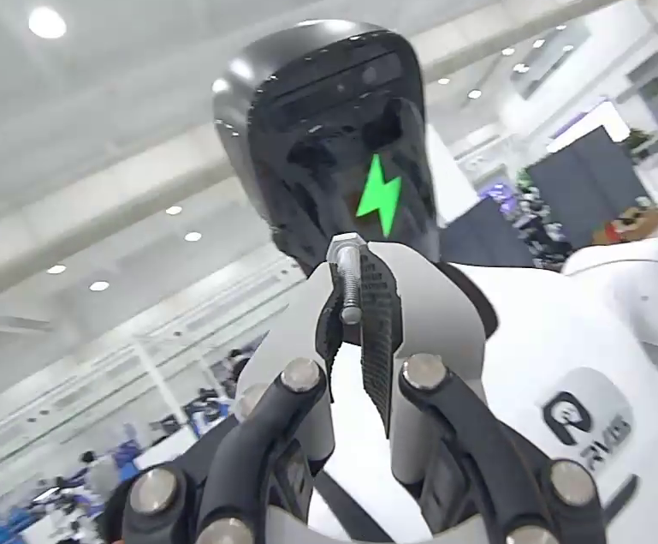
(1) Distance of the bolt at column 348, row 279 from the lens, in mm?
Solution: 129 millimetres.
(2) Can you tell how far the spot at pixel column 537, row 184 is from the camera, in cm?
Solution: 359.7 centimetres.
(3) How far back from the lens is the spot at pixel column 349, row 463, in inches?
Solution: 11.7 inches.
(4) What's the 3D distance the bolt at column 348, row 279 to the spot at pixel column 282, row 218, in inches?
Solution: 8.0 inches.
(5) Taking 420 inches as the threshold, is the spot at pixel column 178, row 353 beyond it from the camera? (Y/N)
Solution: N.
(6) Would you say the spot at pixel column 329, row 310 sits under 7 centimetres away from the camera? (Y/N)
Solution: N.
